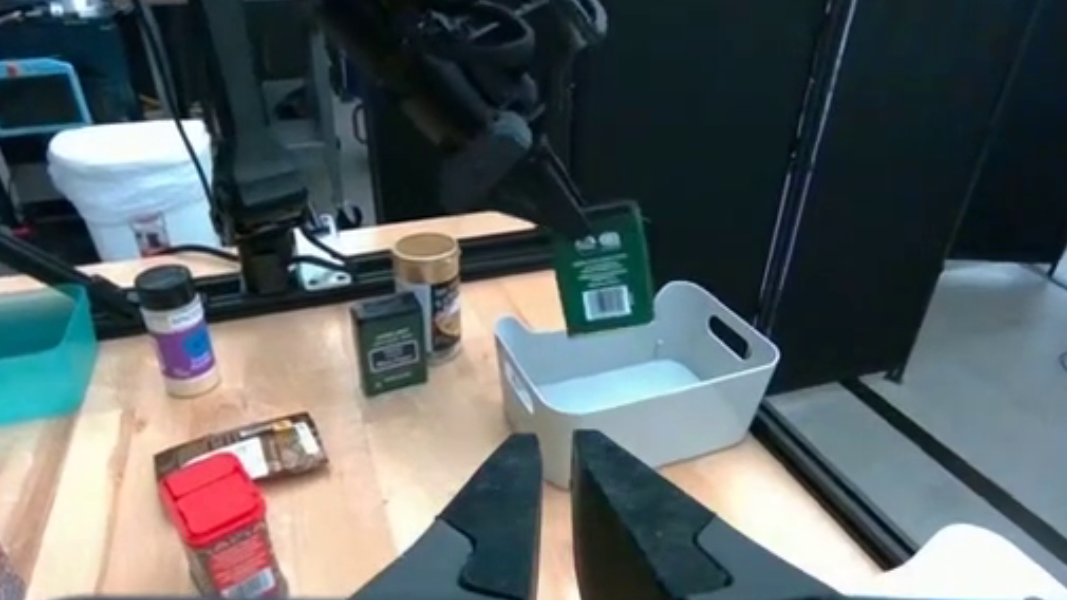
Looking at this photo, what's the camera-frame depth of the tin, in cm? 44.4 cm
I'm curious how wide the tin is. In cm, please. 5.9 cm
